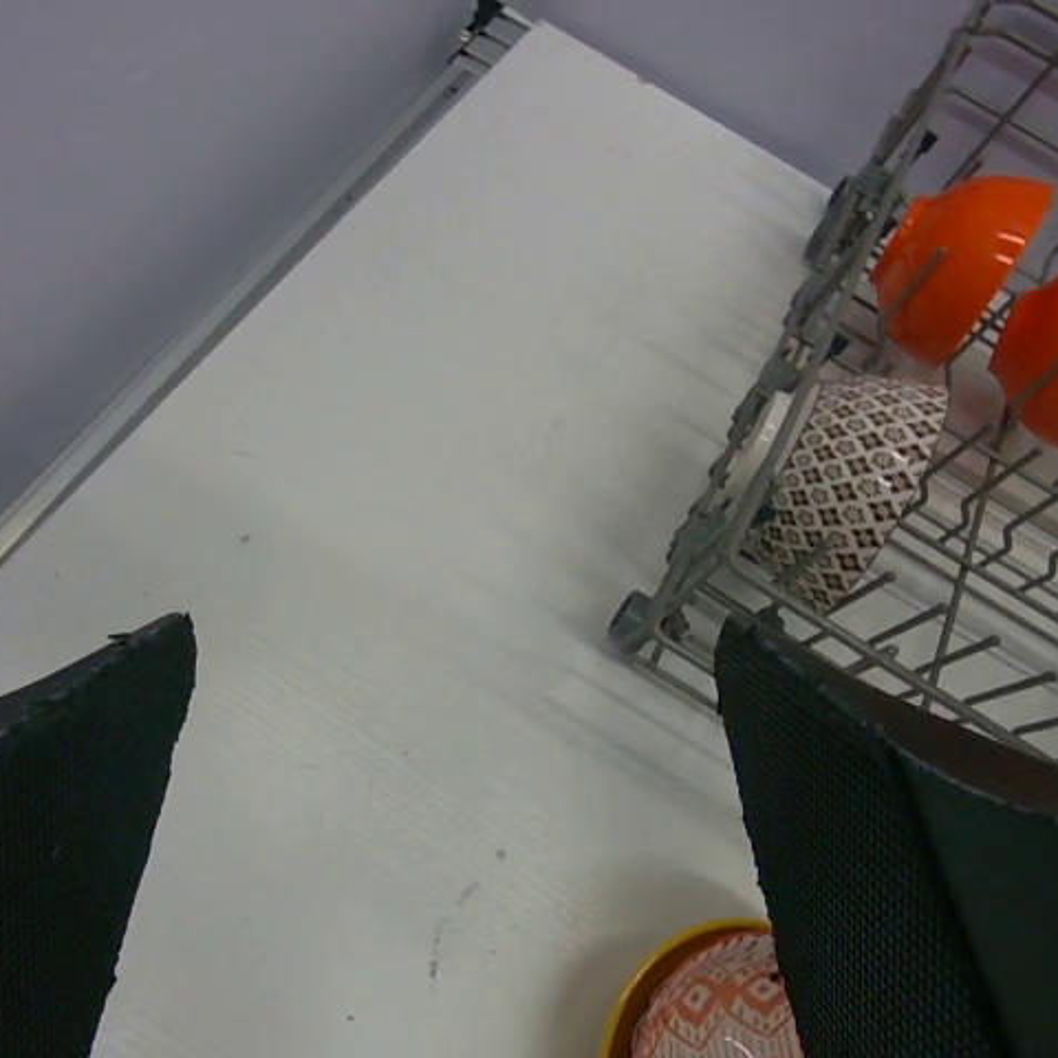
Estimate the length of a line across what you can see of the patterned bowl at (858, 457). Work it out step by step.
Real span ≈ 9.8 cm
Edges: (787, 587), (900, 380)
Span in the image = sqrt((900 - 787)^2 + (587 - 380)^2) = 236 px
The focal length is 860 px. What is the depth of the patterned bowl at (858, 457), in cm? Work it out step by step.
Depth = focal length * real span / span in the image = 860 * 9.8 / 236 = 35.7 cm
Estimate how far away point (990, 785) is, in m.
0.07
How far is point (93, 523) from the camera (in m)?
0.41
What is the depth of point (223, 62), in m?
0.43
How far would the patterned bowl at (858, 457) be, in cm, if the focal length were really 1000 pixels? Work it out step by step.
Depth = focal length * real span / span in the image = 1000 * 9.8 / 236 = 41.5 cm
